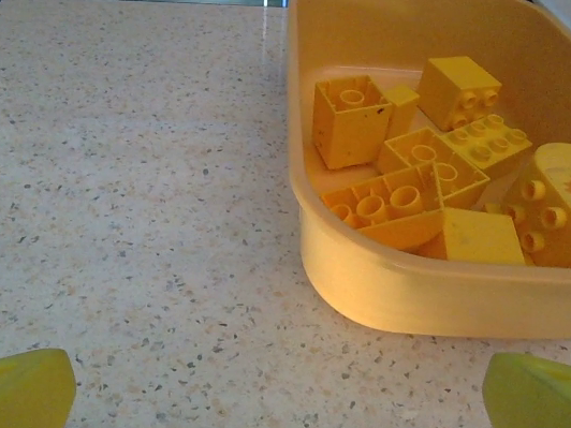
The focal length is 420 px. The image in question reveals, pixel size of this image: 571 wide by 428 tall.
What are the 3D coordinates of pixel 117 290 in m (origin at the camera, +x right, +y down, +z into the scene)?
(-0.076, 0.035, 0.187)

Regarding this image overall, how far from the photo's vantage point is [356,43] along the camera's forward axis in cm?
31.0

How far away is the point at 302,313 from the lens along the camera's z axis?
185 mm

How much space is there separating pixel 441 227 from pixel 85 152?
205 millimetres

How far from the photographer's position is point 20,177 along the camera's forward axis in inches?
9.09

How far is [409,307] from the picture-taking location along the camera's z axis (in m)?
0.151

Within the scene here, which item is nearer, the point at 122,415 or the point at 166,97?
the point at 122,415

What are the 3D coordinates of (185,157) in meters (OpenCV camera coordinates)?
(-0.061, -0.034, 0.253)

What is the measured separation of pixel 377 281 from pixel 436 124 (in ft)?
0.579

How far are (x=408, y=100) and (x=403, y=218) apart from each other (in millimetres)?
99

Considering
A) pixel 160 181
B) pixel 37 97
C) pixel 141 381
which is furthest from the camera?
pixel 37 97

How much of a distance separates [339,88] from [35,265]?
0.181 m

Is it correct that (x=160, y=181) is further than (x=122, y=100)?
No

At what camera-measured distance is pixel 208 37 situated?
0.363m

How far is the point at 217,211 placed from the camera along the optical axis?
0.733 feet

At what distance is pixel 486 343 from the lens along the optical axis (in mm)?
182

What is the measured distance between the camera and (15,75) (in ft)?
0.997
